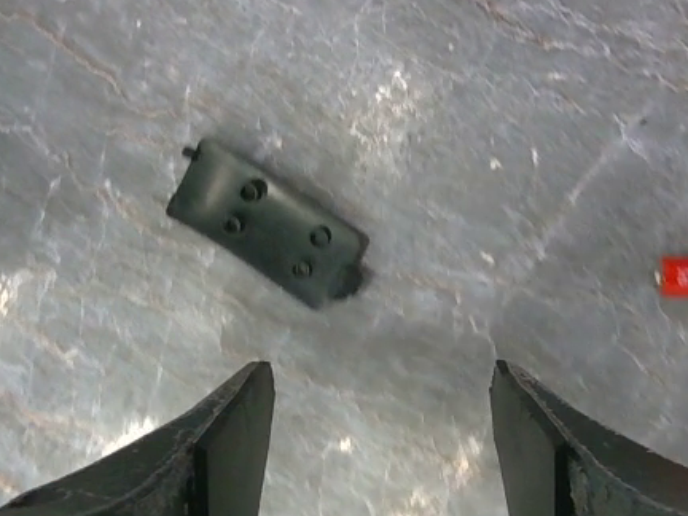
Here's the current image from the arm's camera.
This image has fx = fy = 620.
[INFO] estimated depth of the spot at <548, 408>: 11 cm
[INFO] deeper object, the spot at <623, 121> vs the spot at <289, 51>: the spot at <289, 51>
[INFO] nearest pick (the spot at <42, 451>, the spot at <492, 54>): the spot at <492, 54>
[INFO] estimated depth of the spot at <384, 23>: 18 cm
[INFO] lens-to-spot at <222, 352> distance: 20 cm
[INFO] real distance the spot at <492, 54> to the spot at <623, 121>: 4 cm
